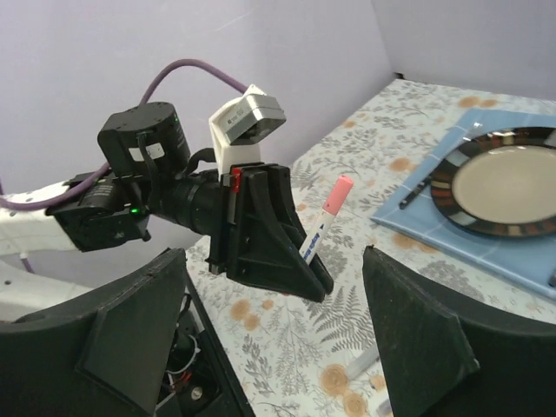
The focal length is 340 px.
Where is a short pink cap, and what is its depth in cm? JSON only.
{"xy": [344, 182], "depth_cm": 25.2}
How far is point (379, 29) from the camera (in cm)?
84.2
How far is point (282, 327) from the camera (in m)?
0.534
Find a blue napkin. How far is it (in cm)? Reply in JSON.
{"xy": [526, 261], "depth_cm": 42.5}
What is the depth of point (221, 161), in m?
0.279
